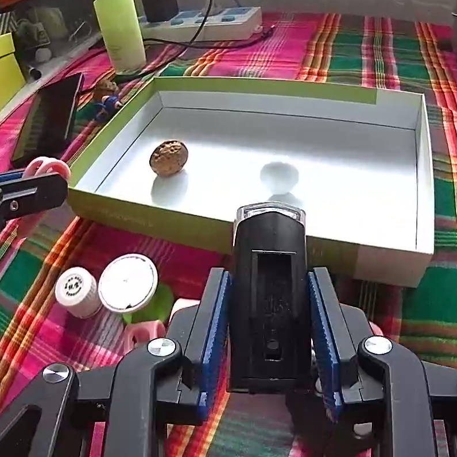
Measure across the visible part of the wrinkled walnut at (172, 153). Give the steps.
Physical size ≈ 2.9 cm
Edges: (155, 172), (183, 143)
Size in pixels = sqrt((183 - 155)^2 + (172 - 143)^2) = 40 px
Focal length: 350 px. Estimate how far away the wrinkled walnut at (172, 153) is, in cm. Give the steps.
Depth = focal length * physical size / size in pixels = 350 * 2.9 / 40 = 25.4 cm
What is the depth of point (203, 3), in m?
0.608
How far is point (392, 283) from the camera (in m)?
0.181
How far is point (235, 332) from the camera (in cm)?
10.5
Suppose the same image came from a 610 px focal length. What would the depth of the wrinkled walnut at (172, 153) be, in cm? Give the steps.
Depth = focal length * physical size / size in pixels = 610 * 2.9 / 40 = 44.2 cm
